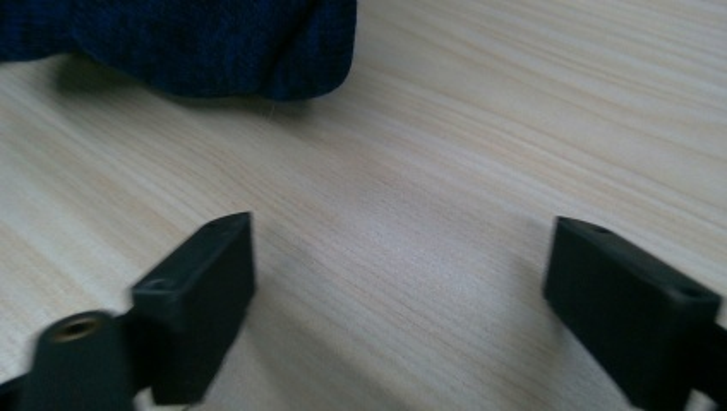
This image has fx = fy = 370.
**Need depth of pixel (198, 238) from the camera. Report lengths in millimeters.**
Around 75 mm

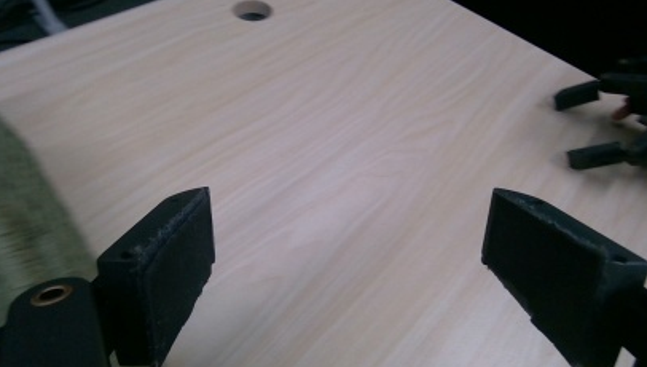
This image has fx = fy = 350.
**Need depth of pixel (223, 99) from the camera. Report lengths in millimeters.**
Around 341 mm

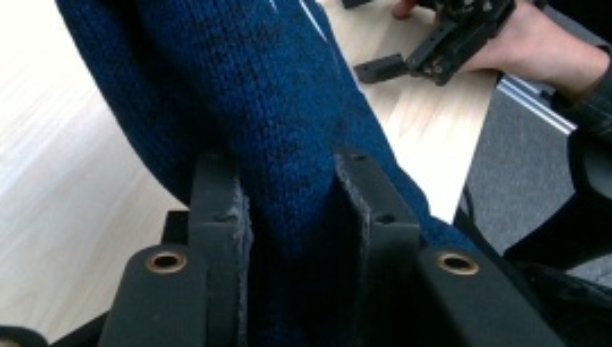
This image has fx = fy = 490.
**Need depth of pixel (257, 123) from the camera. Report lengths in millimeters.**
Around 89 mm

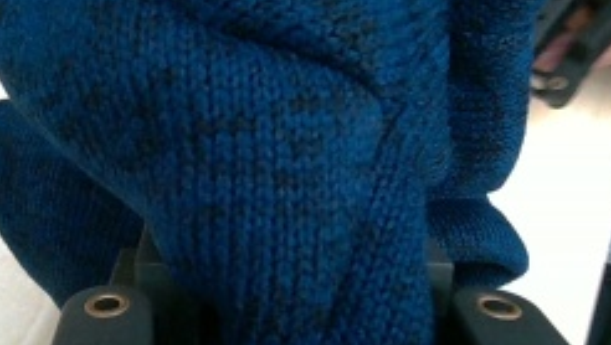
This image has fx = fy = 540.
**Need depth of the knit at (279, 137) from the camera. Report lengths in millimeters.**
Around 70 mm

